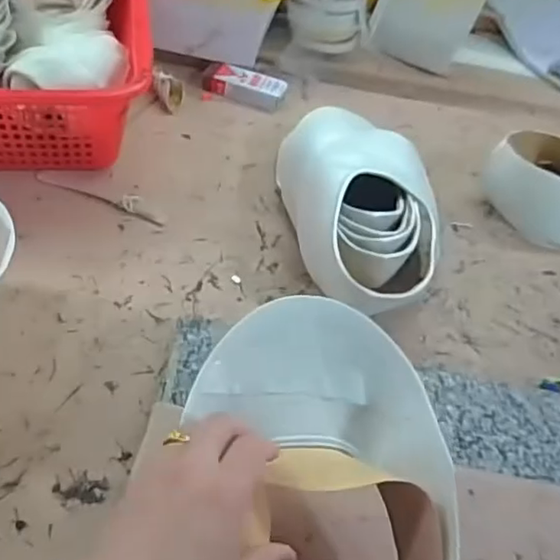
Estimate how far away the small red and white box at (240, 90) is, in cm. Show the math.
Edge pixels: (203, 74), (284, 97)
Physical size ≈ 11.0 cm
Size in the image = √((284 - 203)² + (97 - 74)²) = 84 px
Focal length ≈ 580 px
Distance = focal length × physical size / size in the image = 580 × 11.0 / 84 = 76.0 cm
